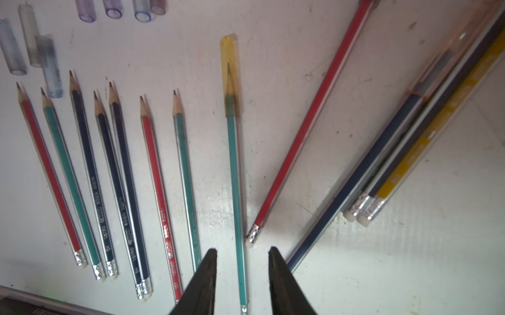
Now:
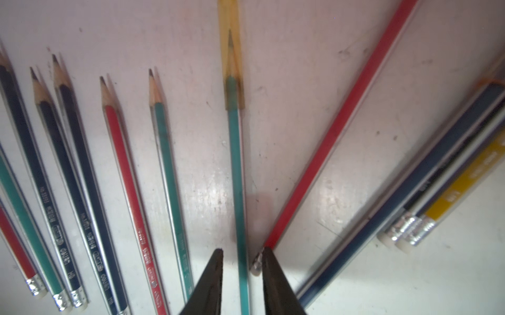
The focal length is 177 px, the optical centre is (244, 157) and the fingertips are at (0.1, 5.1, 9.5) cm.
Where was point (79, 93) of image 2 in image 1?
[124, 107]
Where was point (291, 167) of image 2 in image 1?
[274, 160]
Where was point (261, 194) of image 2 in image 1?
[253, 181]
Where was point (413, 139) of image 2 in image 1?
[364, 136]
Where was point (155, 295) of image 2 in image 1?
[170, 266]
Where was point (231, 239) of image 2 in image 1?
[230, 218]
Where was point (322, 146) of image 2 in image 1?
[295, 143]
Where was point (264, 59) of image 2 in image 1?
[253, 81]
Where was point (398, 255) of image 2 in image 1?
[359, 228]
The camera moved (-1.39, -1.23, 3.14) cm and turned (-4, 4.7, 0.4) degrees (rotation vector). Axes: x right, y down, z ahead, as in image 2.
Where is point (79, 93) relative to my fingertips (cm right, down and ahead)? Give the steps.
Same point in image 1: (124, 107)
Lens distortion: small
Without the rotation = (124, 107) rotated by (4, -4.7, -0.4) degrees = (98, 91)
Parallax in x = 98 - 79 = 19 px
Pixels from centre = 98 - 244 = -146 px
Depth = (focal length * move right - pixels from centre * move ahead) / parallax = (177 * (-1.39) - (-146) * 3.14) / 19 = (-246.03 - (-458.44)) / 19 = 212.41 / 19 = 11.2 cm
Right of the camera ≈ -10.5 cm
Down from the camera ≈ -3.8 cm
Offset = (right, down, depth) - fingertips = (-10.5, -3.8, 11.2) - (0.1, 5.1, 9.5) = (-10.6, -8.9, 1.7) cm
Is that point where the fingertips would close? no
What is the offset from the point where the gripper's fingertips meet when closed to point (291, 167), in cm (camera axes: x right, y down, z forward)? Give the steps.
Same point in image 1: (274, 160)
Lens distortion: small
Without the rotation = (274, 160) rotated by (4, -4.7, -0.4) degrees = (259, 148)
Parallax in x = 259 - 291 = -32 px
Pixels from centre = 259 - 244 = 15 px
Depth = (focal length * move right - pixels from centre * move ahead) / parallax = (177 * (-1.39) - 15 * 3.14) / (-32) = (-246.03 - 47.1) / (-32) = -293.13 / (-32) = 9.2 cm
Right of the camera = (x - centre x) * depth / focal length = (291 - 244) * 9.2 / 177 = 2.4 cm
Down from the camera = (y - centre y) * depth / focal length = (167 - 157) * 9.2 / 177 = 0.5 cm
Offset = (right, down, depth) - fingertips = (2.4, 0.5, 9.2) - (0.1, 5.1, 9.5) = (2.3, -4.6, -0.3) cm
Is that point where the fingertips would close? no
